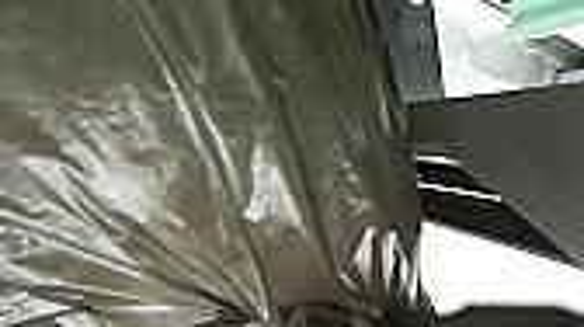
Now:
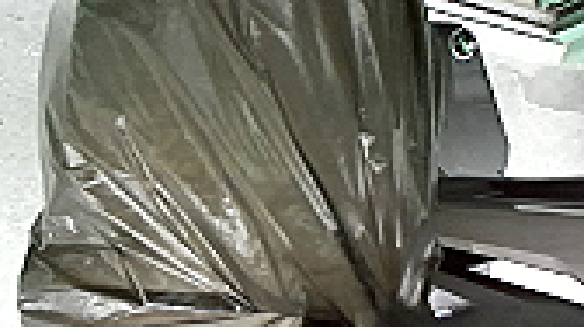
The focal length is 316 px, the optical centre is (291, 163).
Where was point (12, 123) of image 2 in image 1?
out of view
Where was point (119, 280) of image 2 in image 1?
out of view
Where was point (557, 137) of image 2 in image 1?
hidden
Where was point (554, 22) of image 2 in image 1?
out of view
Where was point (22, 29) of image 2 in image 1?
out of view
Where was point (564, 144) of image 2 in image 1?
hidden
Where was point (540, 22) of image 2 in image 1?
out of view
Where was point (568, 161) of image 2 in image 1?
hidden
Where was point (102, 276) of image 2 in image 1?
out of view
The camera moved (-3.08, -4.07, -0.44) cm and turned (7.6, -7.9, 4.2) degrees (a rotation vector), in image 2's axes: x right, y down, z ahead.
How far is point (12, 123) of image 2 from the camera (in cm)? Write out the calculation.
Same point in image 1: out of view, so can't triangulate
Depth ≈ 56.8 cm
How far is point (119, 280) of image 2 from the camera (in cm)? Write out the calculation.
Same point in image 1: out of view, so can't triangulate
Depth ≈ 15.4 cm
